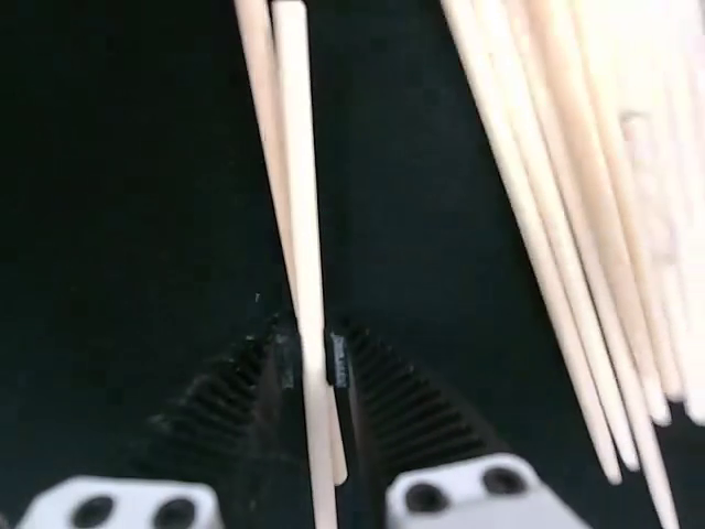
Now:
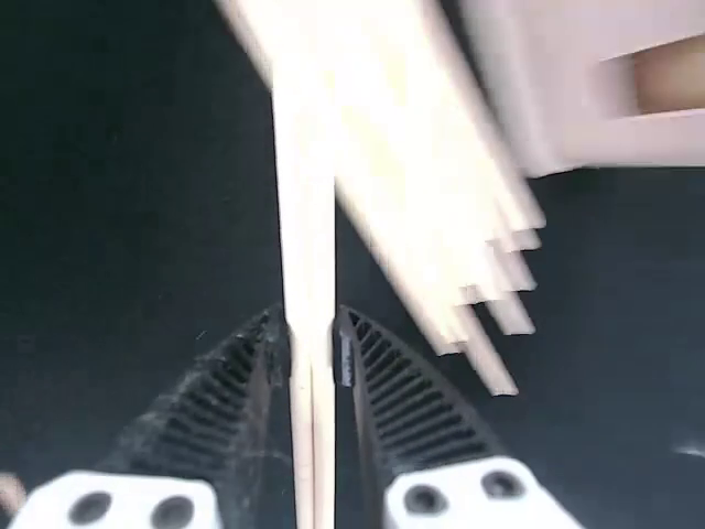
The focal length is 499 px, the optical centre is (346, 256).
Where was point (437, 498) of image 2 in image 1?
on the gripper
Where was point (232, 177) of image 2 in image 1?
[366, 183]
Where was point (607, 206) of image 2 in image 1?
out of view
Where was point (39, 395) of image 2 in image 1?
[33, 427]
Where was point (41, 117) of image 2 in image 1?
[70, 24]
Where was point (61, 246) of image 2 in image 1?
[81, 240]
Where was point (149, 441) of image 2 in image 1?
on the gripper
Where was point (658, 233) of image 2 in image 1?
out of view
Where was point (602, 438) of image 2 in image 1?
out of view
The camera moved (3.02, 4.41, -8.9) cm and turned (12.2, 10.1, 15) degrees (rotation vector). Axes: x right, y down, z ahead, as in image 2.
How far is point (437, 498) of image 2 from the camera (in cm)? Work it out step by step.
Same point in image 1: it moves with the camera, so can't triangulate
Depth ≈ 7.7 cm
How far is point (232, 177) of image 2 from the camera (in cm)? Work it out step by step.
Same point in image 1: (366, 183)
Lens distortion: small
Without the rotation = (366, 183) rotated by (-12.2, -10.1, -15) degrees = (273, 298)
Shift in y = 298 − 177 = 121 px
Pixels from centre = 298 − 256 = 42 px
Depth = (focal length × move down − pixels from centre × move ahead) ÷ shift = (499 × 4.41 − 42 × (-8.9)) ÷ 121 = (2200.59 − (-373.8)) ÷ 121 = 2574.39 ÷ 121 = 21.3 cm
